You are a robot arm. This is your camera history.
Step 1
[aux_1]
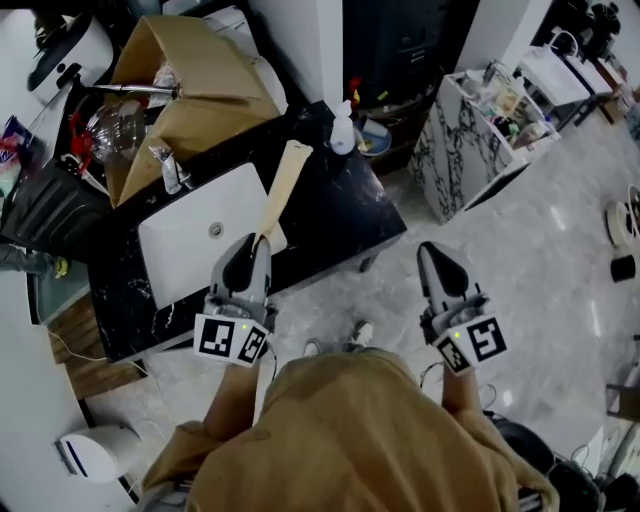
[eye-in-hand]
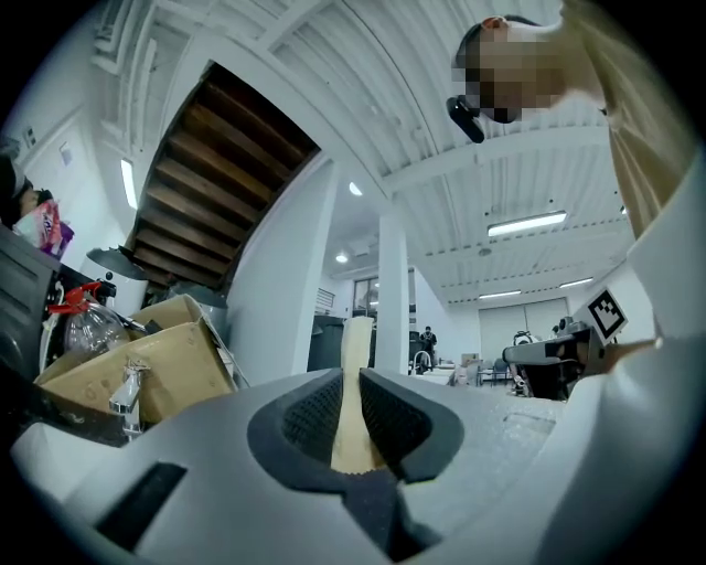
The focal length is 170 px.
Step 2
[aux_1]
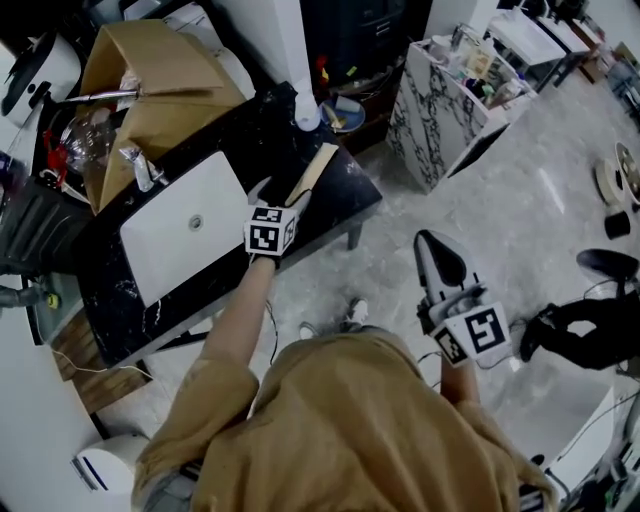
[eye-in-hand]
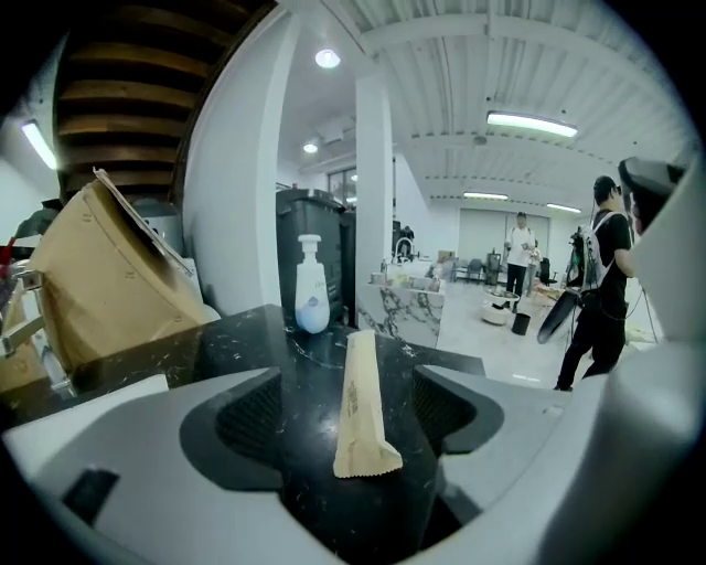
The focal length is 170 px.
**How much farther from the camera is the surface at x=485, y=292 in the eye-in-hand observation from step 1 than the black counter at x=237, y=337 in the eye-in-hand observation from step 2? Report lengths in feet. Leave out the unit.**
13.6

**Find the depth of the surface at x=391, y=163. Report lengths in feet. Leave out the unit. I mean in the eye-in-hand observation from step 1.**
5.2

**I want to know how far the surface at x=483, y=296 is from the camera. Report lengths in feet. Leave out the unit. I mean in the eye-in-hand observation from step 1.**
14.4

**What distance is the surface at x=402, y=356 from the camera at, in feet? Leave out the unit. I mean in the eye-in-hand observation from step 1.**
4.4

